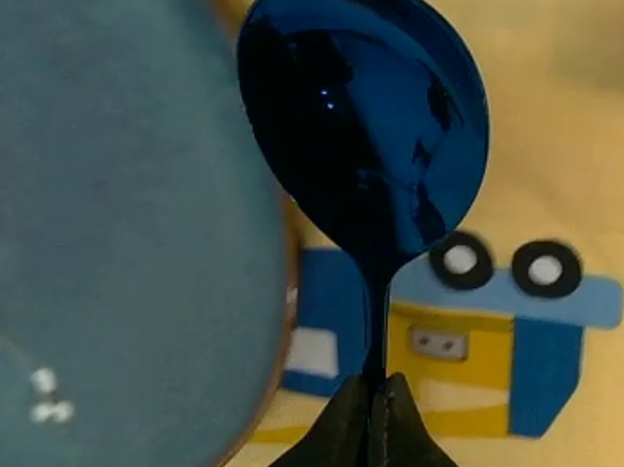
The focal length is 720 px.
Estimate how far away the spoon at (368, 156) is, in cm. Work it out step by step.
True span: about 3.8 cm
Edges: (290, 195), (485, 100)
Span in pixels = sqrt((485 - 290)^2 + (195 - 100)^2) = 217 px
Distance = focal length * true span / span in pixels = 720 * 3.8 / 217 = 12.6 cm
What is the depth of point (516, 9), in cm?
16.2
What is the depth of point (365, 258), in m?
0.133
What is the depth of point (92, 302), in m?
0.221
